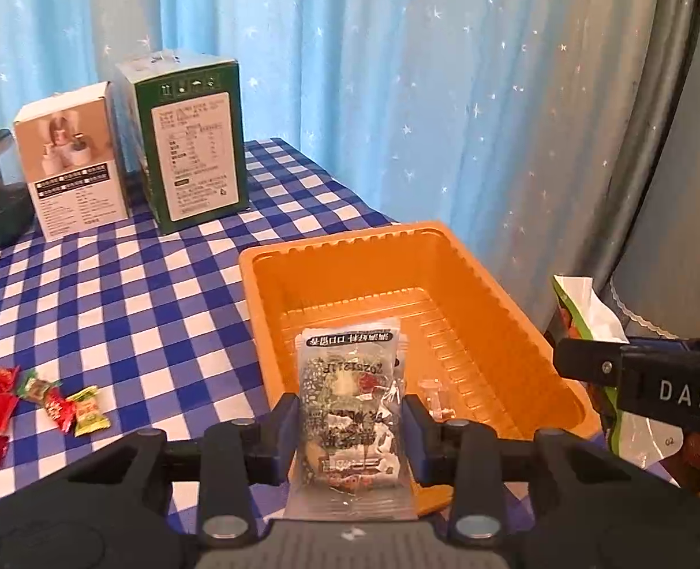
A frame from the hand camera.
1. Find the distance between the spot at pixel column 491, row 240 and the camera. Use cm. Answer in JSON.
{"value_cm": 124.2}
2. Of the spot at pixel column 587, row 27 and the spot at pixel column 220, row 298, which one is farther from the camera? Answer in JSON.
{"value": "spot at pixel column 587, row 27"}
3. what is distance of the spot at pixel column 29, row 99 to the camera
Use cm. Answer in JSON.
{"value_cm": 61.1}
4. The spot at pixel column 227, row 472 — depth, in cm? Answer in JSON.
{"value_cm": 7.6}
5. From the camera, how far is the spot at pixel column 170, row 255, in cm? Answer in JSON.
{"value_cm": 48.0}
